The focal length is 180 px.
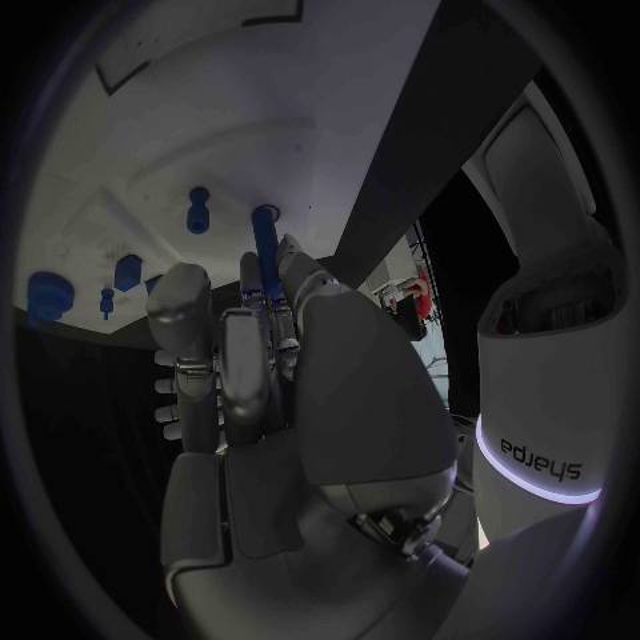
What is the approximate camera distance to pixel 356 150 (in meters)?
0.100

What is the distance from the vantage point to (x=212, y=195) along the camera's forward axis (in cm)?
9.1

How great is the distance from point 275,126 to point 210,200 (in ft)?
0.182

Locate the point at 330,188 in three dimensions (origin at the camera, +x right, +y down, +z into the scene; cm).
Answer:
(1.2, -8.3, 12.8)

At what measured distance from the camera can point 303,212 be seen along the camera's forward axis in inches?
5.56

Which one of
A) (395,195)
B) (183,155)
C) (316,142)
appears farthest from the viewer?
(395,195)

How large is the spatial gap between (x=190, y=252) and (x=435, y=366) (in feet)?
13.817

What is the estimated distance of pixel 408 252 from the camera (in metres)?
1.708

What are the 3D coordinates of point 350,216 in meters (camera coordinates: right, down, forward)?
(0.036, -0.086, 0.175)

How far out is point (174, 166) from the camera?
0.063 meters

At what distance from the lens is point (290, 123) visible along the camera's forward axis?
0.233ft

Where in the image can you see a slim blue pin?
(263, 258)

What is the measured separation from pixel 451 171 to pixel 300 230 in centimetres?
16.9

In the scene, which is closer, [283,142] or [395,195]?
[283,142]

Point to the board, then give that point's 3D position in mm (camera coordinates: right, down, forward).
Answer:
(267, 120), at (-24, -78, 66)

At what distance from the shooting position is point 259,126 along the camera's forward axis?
6.7 cm

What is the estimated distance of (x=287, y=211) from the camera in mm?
132

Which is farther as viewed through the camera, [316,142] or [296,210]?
[296,210]

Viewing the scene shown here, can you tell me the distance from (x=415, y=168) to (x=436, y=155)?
0.076ft
